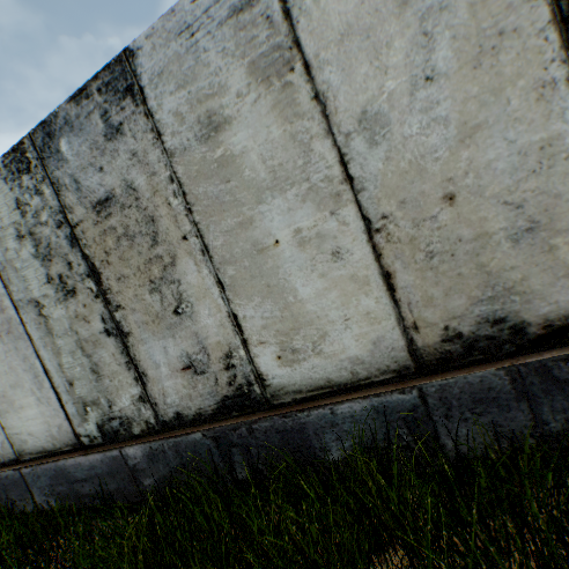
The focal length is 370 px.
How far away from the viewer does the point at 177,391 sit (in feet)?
10.9

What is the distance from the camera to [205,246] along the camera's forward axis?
293 cm

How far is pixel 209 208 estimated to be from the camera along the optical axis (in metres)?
2.85

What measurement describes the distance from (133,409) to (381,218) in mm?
2917

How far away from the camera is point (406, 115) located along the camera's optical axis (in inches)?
88.5

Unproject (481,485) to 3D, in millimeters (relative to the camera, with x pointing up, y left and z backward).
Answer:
(-1227, -1205, -2163)

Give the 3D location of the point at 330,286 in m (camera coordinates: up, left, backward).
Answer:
(-0.02, -0.32, -2.61)

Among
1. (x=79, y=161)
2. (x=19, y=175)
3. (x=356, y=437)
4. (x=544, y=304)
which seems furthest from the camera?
(x=19, y=175)

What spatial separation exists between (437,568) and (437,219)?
1.93 meters

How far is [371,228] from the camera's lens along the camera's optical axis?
2.43m

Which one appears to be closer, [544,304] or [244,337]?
[544,304]

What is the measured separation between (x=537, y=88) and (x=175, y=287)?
271cm

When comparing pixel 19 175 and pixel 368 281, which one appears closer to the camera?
pixel 368 281

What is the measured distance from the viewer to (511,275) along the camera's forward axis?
218cm

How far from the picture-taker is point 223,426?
3142 millimetres

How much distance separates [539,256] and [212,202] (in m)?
2.17

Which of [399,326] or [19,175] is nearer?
[399,326]

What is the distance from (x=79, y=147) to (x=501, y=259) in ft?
10.9

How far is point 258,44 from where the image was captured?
250 centimetres

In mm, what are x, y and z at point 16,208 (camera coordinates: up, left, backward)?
(712, 2557, -3633)

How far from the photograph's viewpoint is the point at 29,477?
440 cm

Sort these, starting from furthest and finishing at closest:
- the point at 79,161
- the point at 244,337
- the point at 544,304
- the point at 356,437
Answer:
1. the point at 79,161
2. the point at 244,337
3. the point at 356,437
4. the point at 544,304

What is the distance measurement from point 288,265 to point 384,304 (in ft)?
2.40
